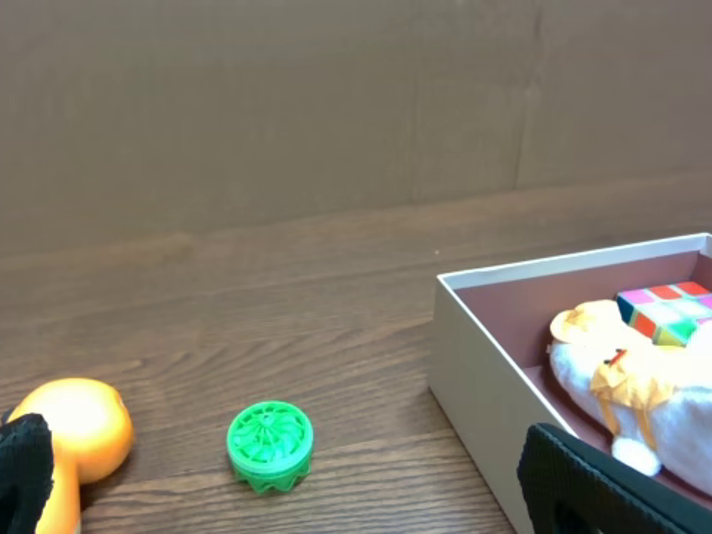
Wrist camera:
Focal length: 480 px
- If fog creeps into the image from the top edge, which of the round green plastic spoked toy at (269, 430) or the colour cube at (665, 310) is swallowed first?
A. the colour cube
B. the round green plastic spoked toy
- A.
- Going by the picture, should the colour cube at (665, 310) be shifted left or right to make it more off-centre?
A. right
B. left
- A.
- With x increasing rightward in the image, would sorting the list [the colour cube at (665, 310), the round green plastic spoked toy at (269, 430)] by descending x leave it unchanged?
A. no
B. yes
- B.
- With pixel rows counted downward from the top edge, which has the smaller row number, the colour cube at (665, 310) or the round green plastic spoked toy at (269, 430)?
A. the colour cube
B. the round green plastic spoked toy
- A.
